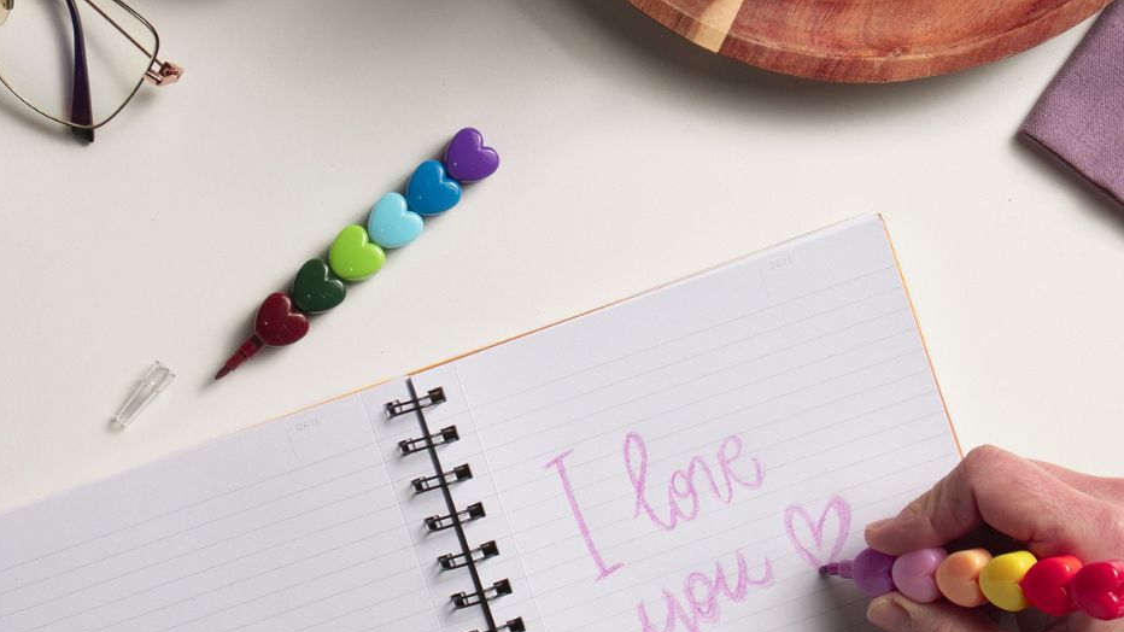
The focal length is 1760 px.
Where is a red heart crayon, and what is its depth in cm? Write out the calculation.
Location: (270, 329)
Edges: (215, 378), (296, 306)
Size in the image = √((296 − 215)² + (378 − 306)²) = 108 px
Real size ≈ 3.4 cm
Distance from the camera = focal length × real size / size in the image = 1760 × 3.4 / 108 = 55.4 cm
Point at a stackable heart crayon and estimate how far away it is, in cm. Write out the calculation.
Location: (369, 243)
Edges: (215, 375), (484, 144)
Size in the image = √((484 − 215)² + (375 − 144)²) = 355 px
Real size ≈ 11.2 cm
Distance from the camera = focal length × real size / size in the image = 1760 × 11.2 / 355 = 55.5 cm
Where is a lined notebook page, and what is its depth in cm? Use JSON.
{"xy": [739, 610], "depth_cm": 56.9}
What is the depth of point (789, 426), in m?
0.567
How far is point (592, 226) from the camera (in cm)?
56.6
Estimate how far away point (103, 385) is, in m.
0.568
